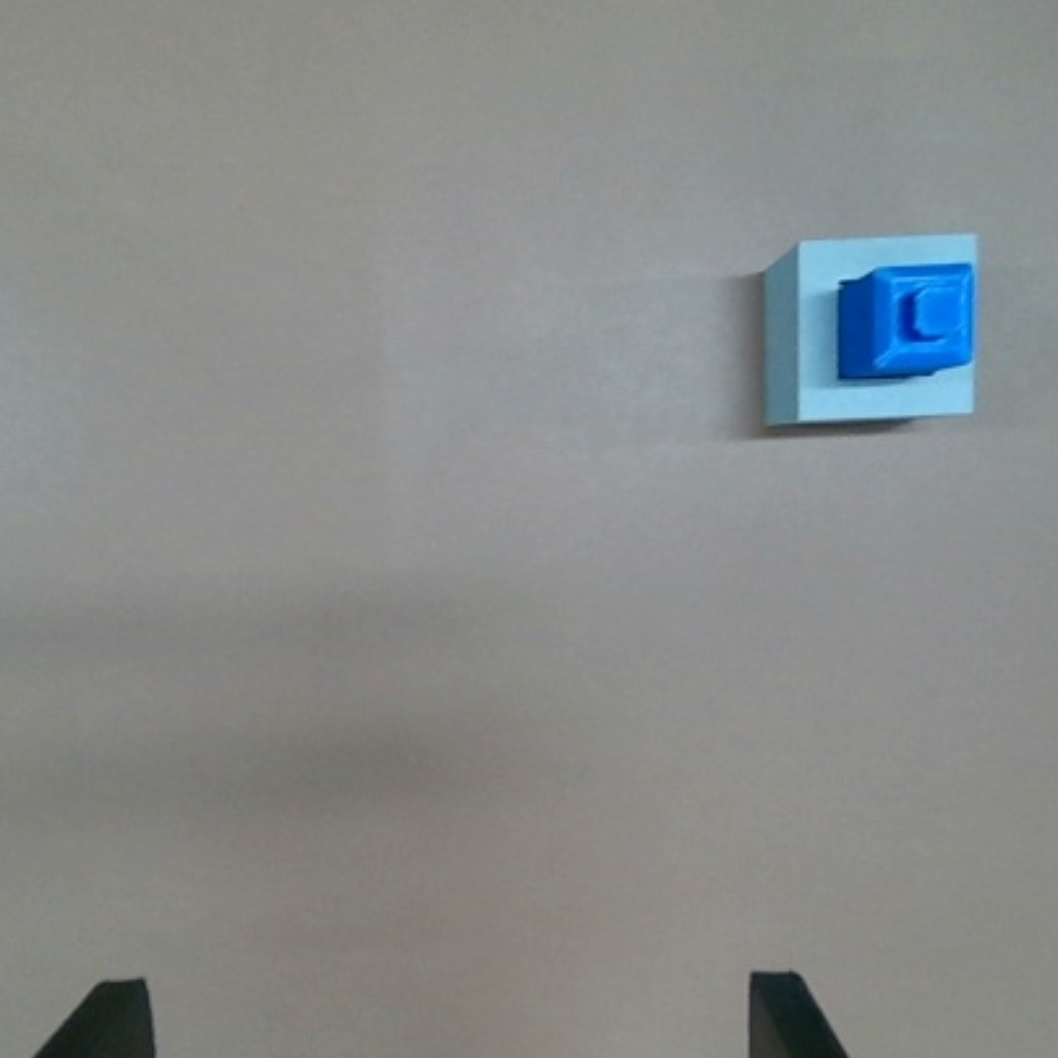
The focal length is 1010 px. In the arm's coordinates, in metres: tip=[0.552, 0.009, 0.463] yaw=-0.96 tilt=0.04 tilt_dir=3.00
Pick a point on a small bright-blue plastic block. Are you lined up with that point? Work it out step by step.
Small bright-blue plastic block: pixel (905, 314)
Where the gripper would land: (530, 592)
Offset right in the image ≈ 0.184 m
Offset up in the image ≈ 0.144 m
Image right, in the arm's axes = (cos(yaw), sin(yaw)) = (cos(-0.96), sin(-0.96)) = (0.574, -0.819)
Image up, in the arm's axes = (-sin(yaw), cos(yaw)) = (0.819, 0.574)
Move = offset right × image right + offset up × image up = 0.184 × (0.574, -0.819) + 0.144 × (0.819, 0.574) = (0.224, -0.068) m
Goal = tip + move = (0.552, 0.009) + (0.224, -0.068) = (0.776, -0.059) m
Distance to move = √(0.224² + (-0.068)²) = 0.234 m
Lined up (within 0.02 m)? 0.234 ≥ 0.02, so no
